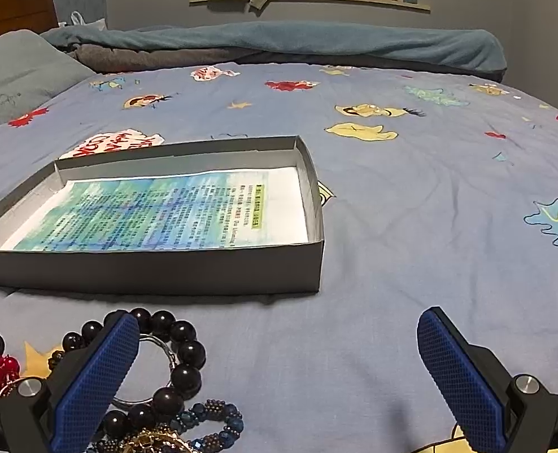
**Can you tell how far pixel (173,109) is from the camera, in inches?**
24.6 in

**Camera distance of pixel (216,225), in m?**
0.273 m

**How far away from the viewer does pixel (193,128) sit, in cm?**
51.4 cm

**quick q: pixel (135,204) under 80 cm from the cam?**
Yes

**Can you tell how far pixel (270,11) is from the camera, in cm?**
197.6 cm

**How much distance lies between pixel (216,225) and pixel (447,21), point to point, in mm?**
2442 mm

